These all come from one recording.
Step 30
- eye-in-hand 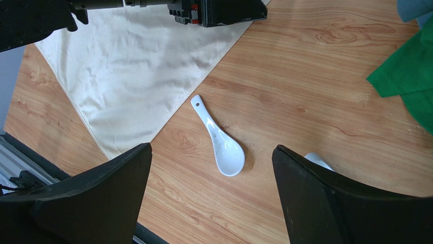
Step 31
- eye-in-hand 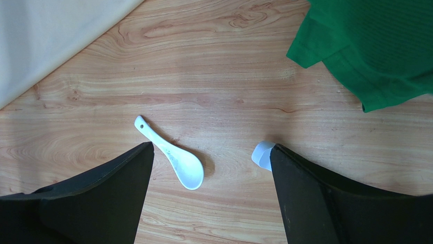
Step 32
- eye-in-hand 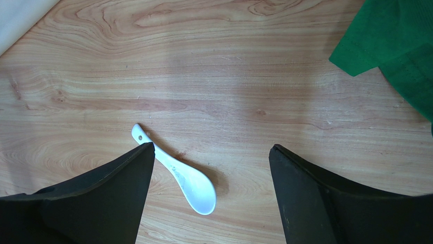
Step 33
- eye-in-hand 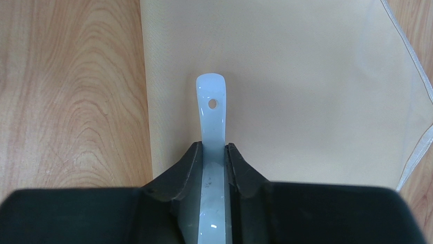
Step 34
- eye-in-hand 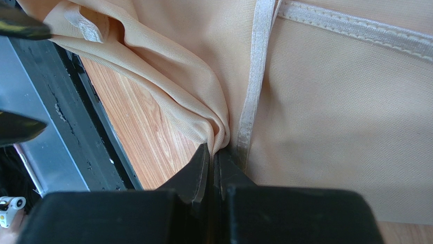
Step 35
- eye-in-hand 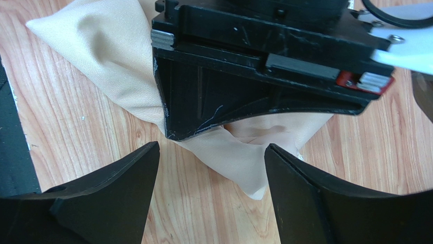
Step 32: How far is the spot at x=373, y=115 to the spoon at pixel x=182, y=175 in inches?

About 8.0 in.

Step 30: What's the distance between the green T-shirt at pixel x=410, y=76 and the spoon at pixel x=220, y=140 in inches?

About 9.0 in.

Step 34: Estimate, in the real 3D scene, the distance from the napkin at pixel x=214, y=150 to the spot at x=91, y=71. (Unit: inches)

About 6.8 in.

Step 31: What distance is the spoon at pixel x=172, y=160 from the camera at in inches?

About 12.5 in.

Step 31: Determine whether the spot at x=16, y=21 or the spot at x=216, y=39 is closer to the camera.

The spot at x=216, y=39.

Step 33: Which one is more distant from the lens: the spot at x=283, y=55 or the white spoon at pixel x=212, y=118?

The spot at x=283, y=55.

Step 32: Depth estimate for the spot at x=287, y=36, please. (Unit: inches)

About 8.0 in.

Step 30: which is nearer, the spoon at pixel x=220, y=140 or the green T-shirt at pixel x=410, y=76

The green T-shirt.

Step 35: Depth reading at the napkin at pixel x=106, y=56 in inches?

About 6.3 in.

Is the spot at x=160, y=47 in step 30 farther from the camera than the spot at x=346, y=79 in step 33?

Yes.

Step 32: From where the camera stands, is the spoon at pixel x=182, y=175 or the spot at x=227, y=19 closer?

The spot at x=227, y=19.

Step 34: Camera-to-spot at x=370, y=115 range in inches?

About 4.0 in.

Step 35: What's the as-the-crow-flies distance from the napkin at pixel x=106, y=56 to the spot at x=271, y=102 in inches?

About 4.8 in.

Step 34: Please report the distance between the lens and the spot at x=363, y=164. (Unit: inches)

About 4.4 in.

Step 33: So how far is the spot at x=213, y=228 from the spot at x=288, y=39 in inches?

About 5.9 in.

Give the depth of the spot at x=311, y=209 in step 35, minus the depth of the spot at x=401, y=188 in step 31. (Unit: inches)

-6.6 in.

